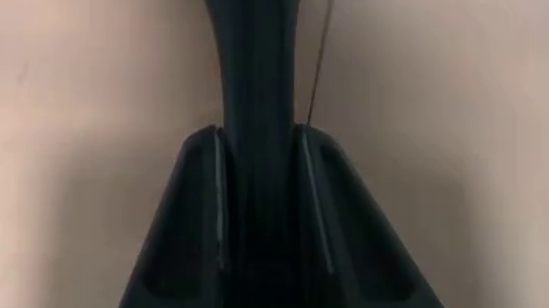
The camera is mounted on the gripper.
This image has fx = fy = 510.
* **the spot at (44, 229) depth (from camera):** 13.3cm
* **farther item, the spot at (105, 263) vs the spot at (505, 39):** the spot at (505, 39)
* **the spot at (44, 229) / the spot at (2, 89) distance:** 4.7cm
